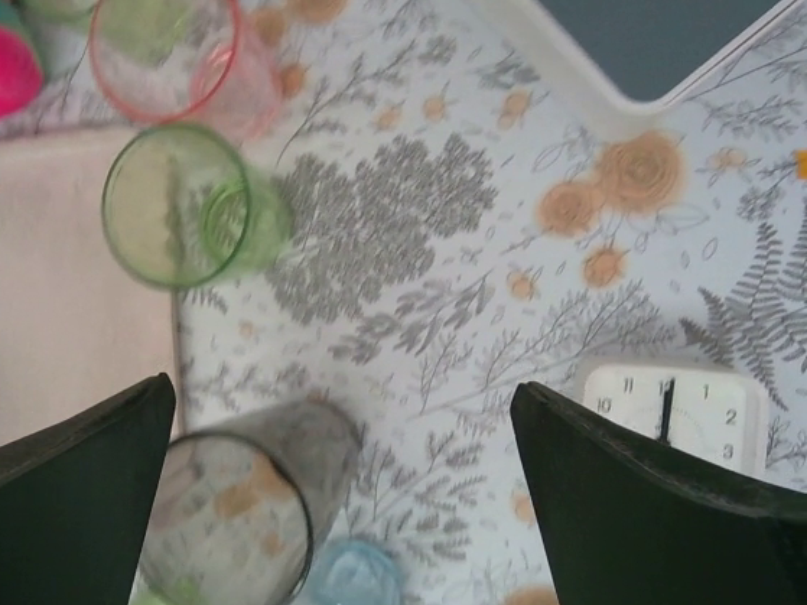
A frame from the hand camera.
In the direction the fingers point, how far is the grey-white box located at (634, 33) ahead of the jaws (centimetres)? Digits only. 19.1
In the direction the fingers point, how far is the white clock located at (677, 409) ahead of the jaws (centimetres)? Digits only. 7.0
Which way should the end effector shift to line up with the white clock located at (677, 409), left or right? right
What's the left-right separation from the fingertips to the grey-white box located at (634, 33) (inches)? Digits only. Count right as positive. +5.3
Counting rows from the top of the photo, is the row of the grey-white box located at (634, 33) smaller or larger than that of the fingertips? smaller
